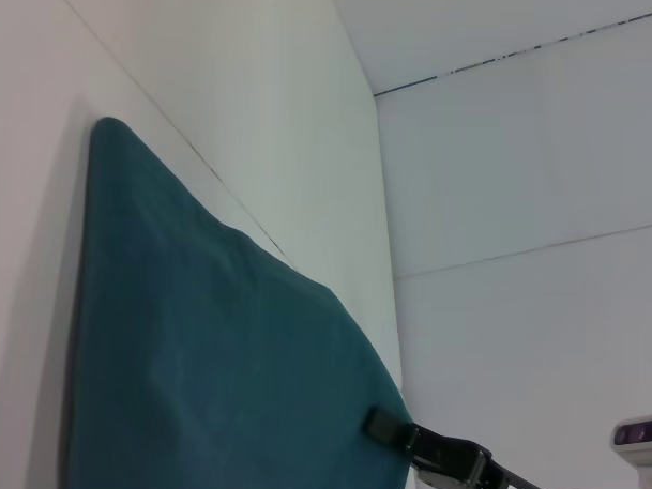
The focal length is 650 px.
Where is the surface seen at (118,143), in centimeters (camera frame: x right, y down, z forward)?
(-11.3, -5.5, 35.8)

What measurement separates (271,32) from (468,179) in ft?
1.607

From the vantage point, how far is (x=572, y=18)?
1103 mm

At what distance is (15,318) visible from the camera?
267 mm

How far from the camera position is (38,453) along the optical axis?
0.262 m

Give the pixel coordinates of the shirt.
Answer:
(211,366)

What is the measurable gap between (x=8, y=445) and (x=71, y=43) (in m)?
0.209

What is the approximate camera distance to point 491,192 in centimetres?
104.7

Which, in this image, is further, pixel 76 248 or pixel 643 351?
pixel 643 351

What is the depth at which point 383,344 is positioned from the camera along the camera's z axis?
893 mm

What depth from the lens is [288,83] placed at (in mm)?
723

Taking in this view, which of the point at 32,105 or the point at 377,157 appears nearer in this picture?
the point at 32,105

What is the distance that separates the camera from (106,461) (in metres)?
0.293

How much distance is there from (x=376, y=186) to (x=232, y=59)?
0.536 metres

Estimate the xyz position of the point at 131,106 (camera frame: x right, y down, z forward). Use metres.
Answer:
(-0.116, -0.083, 0.392)

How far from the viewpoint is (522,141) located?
106.8 cm

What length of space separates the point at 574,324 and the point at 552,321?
28 millimetres

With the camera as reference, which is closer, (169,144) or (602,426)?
(169,144)
